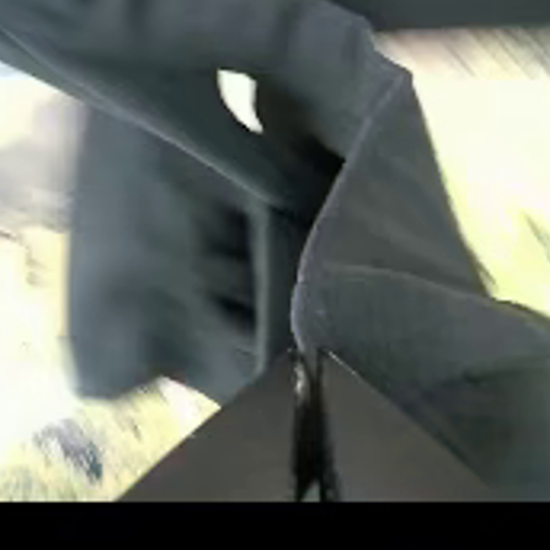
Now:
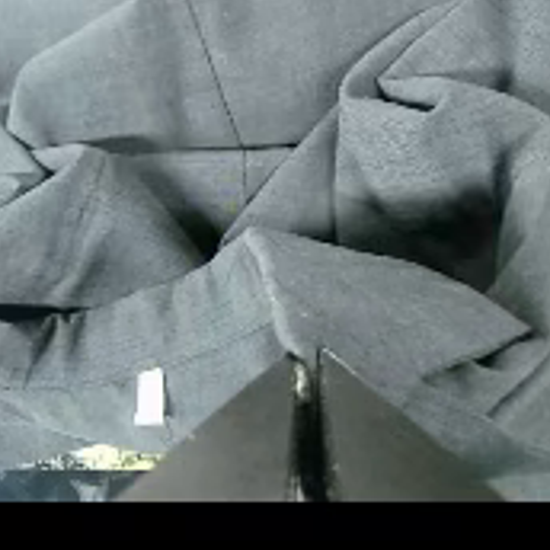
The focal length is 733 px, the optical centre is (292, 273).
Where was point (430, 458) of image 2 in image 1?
on the gripper
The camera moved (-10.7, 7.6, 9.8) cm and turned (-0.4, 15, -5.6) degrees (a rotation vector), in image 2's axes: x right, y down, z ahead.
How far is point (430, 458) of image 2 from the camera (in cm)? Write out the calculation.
In image 1: it moves with the camera, so can't triangulate
Depth by eye ~ 13.2 cm
